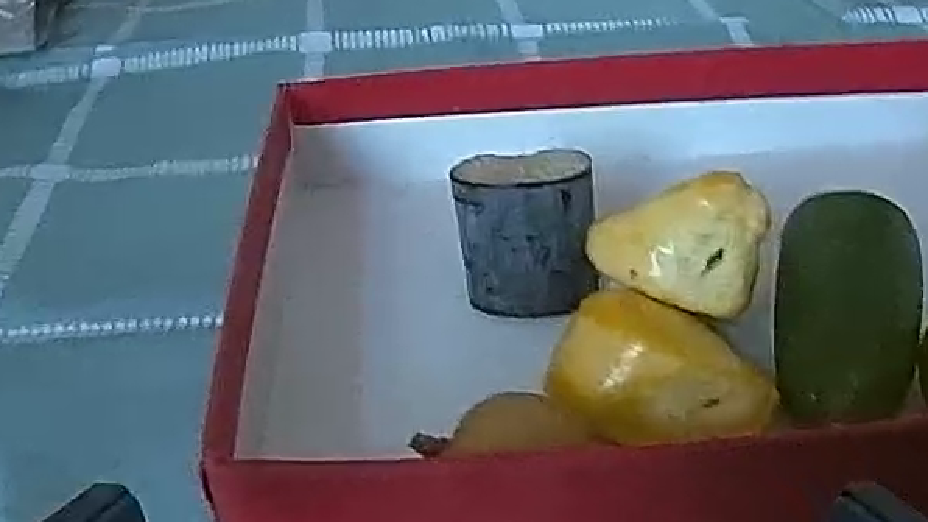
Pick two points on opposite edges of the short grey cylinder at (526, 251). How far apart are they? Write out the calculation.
Actual span ≈ 3.9 cm
Edge pixels: (519, 154), (532, 318)
Span in the image = √((532 - 519)² + (318 - 154)²) = 165 px
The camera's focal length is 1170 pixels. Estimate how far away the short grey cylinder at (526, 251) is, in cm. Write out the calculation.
Distance = focal length · actual span / span in the image = 1170 · 3.9 / 165 = 27.7 cm
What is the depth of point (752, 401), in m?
0.222
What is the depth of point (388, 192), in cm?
35.0
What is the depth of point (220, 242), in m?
0.334
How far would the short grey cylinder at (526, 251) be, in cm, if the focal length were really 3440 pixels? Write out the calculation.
Distance = focal length · actual span / span in the image = 3440 · 3.9 / 165 = 81.3 cm
